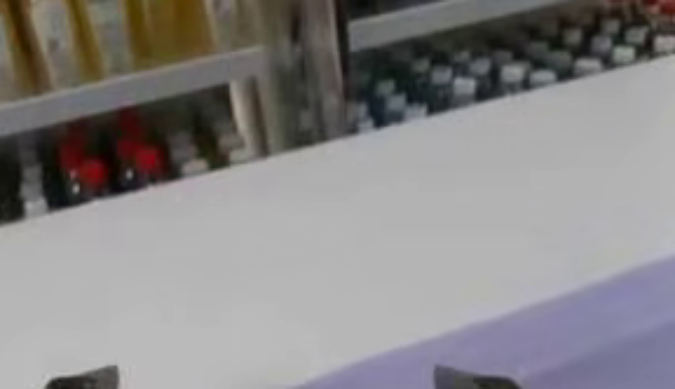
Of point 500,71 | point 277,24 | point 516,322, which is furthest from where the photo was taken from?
point 500,71

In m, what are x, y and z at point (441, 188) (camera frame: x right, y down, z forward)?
(0.056, -0.003, 0.442)

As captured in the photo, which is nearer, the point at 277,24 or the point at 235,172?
the point at 235,172

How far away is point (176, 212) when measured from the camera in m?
0.440

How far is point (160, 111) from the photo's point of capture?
120.0 centimetres

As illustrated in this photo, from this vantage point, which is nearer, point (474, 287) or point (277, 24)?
point (474, 287)

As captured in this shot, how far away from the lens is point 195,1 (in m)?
0.972

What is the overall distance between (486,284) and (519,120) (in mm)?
185

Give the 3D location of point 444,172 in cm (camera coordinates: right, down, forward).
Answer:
(5.9, -1.3, 45.9)

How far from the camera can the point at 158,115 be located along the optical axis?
47.15 inches

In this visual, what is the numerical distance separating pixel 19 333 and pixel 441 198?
0.230 metres

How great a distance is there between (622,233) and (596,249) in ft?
0.064

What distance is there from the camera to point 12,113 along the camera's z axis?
0.897 meters

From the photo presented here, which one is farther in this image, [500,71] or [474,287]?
[500,71]

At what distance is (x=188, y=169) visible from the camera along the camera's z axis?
1.039 m

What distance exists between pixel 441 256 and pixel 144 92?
66.6 cm

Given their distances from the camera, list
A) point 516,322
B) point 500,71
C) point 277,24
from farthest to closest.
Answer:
point 500,71
point 277,24
point 516,322

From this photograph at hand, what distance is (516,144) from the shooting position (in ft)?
1.582

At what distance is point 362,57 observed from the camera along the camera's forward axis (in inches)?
51.73

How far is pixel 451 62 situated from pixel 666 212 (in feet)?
2.976

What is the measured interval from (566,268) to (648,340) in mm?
57

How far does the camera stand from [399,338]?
32.7 centimetres

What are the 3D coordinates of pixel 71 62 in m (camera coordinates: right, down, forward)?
(-0.331, -0.165, 0.926)
